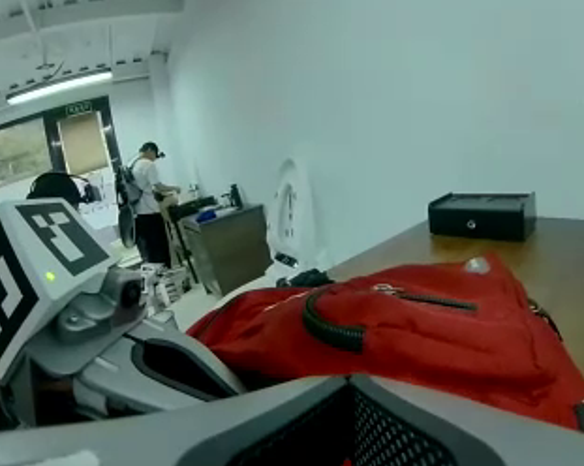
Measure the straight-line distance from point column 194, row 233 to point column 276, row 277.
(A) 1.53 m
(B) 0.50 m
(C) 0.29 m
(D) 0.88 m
D
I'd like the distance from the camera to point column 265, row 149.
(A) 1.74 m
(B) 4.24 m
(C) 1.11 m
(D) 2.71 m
A
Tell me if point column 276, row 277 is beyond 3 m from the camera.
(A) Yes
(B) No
B
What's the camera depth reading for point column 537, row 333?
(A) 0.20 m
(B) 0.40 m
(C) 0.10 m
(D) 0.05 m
C
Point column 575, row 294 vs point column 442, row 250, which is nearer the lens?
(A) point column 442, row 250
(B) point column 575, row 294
B
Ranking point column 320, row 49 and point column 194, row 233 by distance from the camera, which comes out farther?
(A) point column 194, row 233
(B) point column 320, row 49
A
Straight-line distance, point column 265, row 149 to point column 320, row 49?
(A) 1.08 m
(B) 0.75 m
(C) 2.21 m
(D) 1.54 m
B
